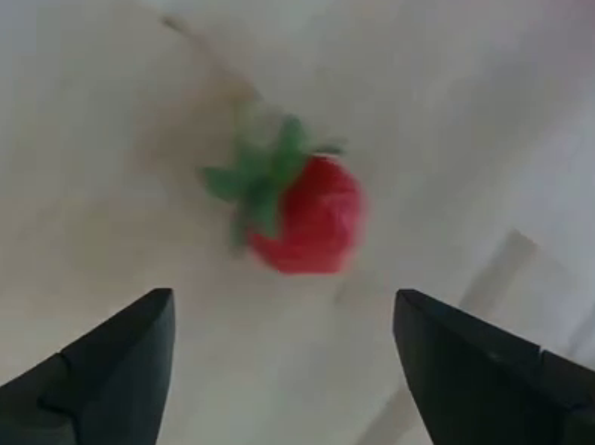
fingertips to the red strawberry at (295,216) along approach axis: 2.4cm
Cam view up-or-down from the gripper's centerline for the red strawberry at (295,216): Up
